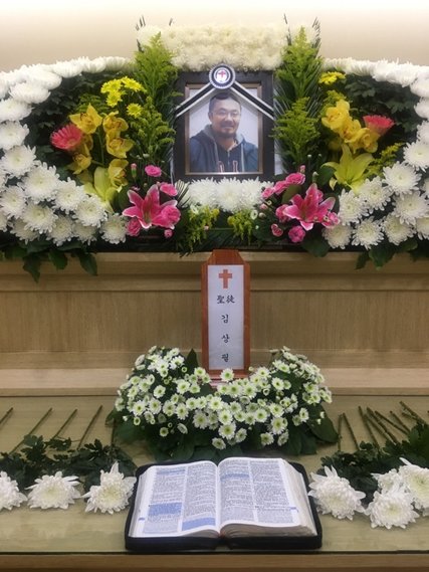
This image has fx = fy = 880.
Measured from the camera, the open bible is 151 cm away.
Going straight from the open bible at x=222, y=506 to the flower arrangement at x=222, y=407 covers 23 cm.
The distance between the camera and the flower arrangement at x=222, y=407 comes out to 169 cm.
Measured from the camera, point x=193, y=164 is 197 cm away.
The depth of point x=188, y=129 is 197 cm.
